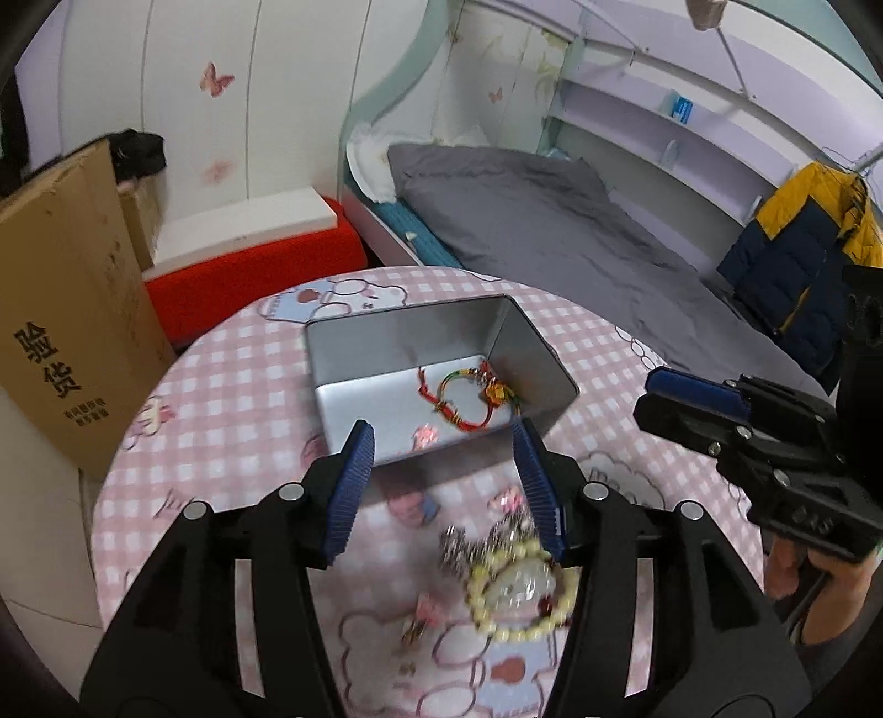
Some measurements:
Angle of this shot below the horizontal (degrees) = 48 degrees
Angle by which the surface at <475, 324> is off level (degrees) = 87 degrees
